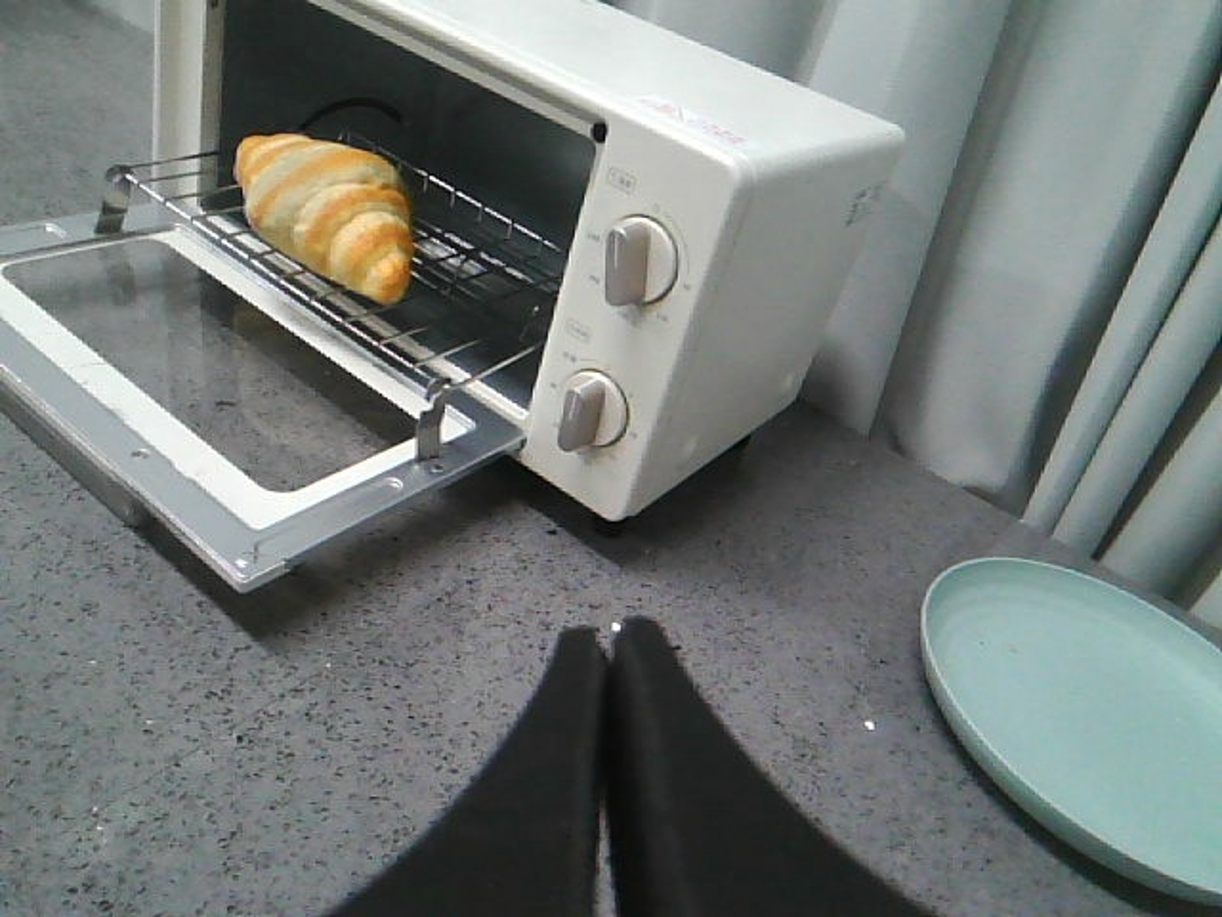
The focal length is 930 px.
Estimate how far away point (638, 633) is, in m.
0.109
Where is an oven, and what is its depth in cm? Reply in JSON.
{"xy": [642, 209], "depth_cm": 38.5}
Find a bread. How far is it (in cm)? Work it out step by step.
Position in the image: (329, 201)
Endpoints: (300, 263), (356, 150)
Size in the image = sqrt((356 - 300)^2 + (263 - 150)^2) = 126 px
Physical size ≈ 6.4 cm
Distance = focal length * physical size / size in the image = 930 * 6.4 / 126 = 47.2 cm
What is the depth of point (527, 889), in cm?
6.3
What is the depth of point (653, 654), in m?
0.102
